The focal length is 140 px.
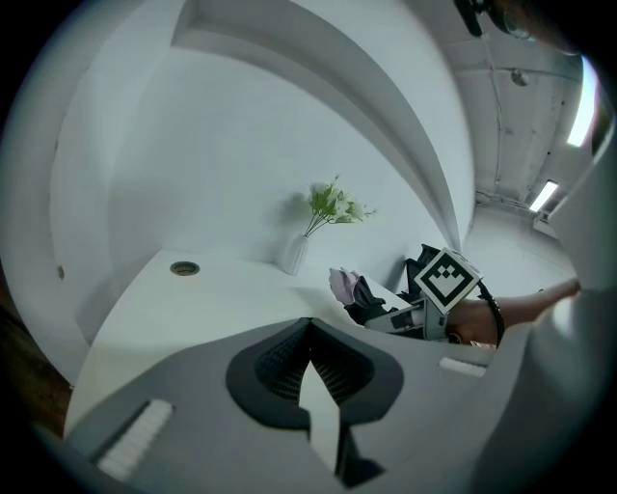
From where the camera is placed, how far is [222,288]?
0.267 m

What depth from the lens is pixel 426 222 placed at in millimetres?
1026

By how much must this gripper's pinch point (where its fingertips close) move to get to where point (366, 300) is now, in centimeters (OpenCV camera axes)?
(11.3, 5.9, 16.9)

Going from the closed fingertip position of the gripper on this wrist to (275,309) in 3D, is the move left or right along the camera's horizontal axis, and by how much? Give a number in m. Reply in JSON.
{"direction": "left", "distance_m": 0.073}

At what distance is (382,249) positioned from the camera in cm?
77.7

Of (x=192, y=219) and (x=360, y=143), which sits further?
(x=360, y=143)

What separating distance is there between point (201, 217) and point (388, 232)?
852mm

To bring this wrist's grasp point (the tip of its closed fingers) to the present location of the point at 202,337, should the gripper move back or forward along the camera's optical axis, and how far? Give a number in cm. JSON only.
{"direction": "forward", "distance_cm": 4.5}

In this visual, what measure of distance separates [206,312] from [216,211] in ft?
0.845

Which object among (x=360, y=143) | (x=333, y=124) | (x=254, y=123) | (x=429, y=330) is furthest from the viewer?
(x=360, y=143)

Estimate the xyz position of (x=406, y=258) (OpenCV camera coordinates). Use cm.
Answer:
(76.0, 9.3, 100.3)

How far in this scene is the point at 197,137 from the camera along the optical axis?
0.253 m

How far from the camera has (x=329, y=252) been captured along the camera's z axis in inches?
23.01

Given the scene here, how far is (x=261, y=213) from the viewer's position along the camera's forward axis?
0.405 meters

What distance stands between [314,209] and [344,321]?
0.299 meters

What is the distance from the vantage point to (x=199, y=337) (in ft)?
0.499

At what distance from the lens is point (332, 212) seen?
349 millimetres

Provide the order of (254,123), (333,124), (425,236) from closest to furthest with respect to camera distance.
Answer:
(254,123) → (333,124) → (425,236)

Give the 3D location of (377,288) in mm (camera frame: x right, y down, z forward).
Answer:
(285, 173, 556)

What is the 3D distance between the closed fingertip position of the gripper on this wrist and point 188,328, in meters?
0.194

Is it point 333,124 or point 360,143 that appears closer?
point 333,124

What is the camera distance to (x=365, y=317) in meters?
0.252

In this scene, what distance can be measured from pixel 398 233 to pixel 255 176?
848 millimetres

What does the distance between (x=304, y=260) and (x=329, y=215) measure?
0.158 m

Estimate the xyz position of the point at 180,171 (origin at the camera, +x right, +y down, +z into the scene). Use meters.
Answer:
(-0.311, -0.183, 0.263)

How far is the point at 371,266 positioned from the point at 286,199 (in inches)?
23.97

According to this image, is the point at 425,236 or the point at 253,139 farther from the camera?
the point at 425,236
